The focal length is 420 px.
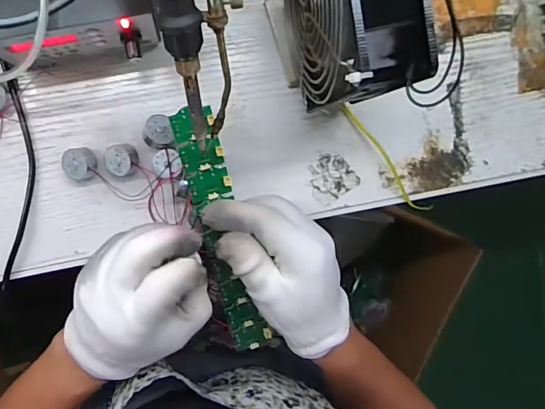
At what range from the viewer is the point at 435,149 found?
365mm

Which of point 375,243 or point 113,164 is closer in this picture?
point 113,164

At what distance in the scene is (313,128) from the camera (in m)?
0.345

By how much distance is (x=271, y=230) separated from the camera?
28.2 cm

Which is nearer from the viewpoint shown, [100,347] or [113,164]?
[100,347]

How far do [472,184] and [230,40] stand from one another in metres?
0.233

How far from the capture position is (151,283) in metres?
0.246

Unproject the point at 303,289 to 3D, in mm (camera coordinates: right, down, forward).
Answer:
(19, 57, 281)

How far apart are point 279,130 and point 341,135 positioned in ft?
0.166

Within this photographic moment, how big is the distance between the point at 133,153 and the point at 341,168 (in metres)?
0.168

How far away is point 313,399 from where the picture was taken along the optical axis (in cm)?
35.0

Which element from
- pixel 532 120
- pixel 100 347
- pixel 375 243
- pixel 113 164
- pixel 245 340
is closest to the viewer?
pixel 100 347

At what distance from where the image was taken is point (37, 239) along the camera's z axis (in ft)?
1.012

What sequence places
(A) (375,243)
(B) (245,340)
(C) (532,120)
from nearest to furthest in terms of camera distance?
1. (B) (245,340)
2. (C) (532,120)
3. (A) (375,243)

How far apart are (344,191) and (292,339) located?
128 mm

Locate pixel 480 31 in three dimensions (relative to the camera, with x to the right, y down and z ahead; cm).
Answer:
(16.4, -13.8, 36.1)

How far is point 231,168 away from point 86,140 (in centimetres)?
11.7

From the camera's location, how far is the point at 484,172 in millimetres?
375

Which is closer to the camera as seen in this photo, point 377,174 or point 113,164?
point 113,164

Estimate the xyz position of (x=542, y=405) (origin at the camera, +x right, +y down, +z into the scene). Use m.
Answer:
(0.834, 0.632, 1.427)

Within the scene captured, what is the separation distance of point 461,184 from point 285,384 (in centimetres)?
22.3

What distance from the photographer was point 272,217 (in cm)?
28.7

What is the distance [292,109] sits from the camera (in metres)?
0.339
